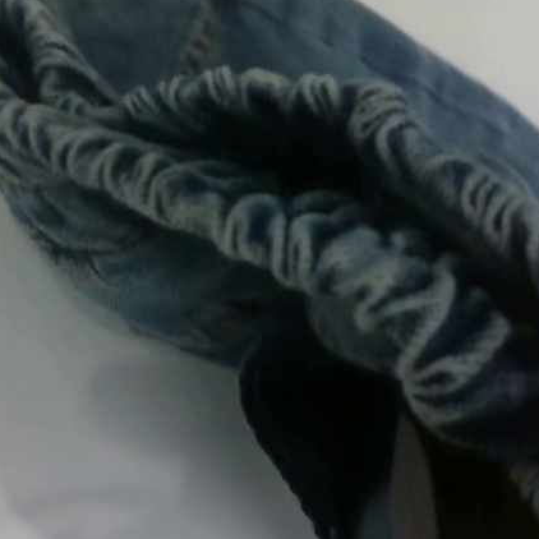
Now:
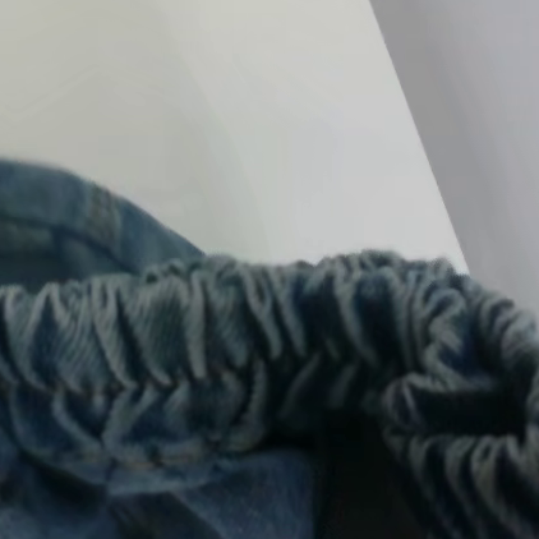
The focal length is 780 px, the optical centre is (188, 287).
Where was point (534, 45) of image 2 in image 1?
out of view
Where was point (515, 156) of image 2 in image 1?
out of view
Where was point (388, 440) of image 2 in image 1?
on the gripper
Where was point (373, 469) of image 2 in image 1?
on the gripper
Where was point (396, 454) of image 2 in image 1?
on the gripper
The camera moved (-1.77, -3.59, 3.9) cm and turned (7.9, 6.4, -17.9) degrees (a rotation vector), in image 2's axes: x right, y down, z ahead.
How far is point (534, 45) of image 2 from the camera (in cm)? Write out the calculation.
Match in image 1: out of view, so can't triangulate
Estimated depth ~ 38.3 cm
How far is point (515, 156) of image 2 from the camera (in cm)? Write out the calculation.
Match in image 1: out of view, so can't triangulate
Estimated depth ~ 39.7 cm
